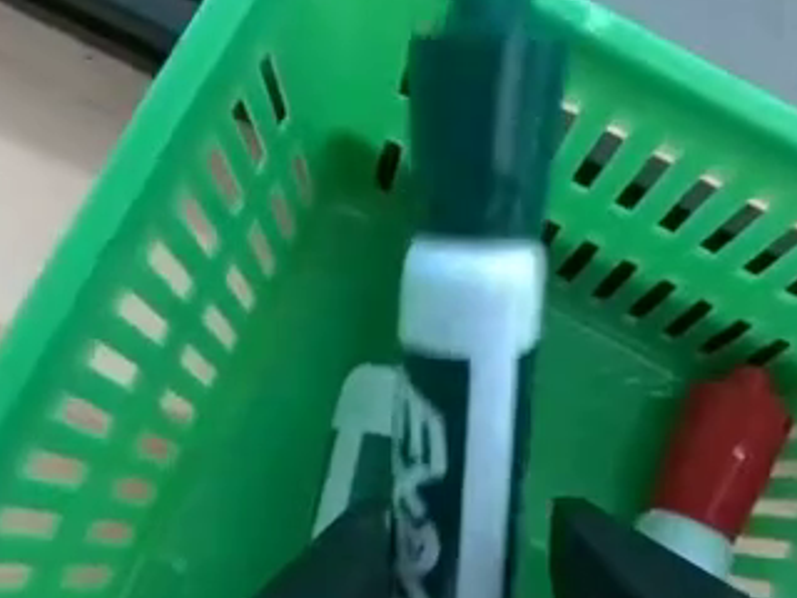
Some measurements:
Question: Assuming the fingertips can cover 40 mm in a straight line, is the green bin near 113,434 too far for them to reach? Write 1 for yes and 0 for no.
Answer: 1

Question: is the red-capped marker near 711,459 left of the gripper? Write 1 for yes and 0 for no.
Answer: 0

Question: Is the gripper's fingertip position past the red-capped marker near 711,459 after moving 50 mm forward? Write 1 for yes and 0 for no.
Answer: 1

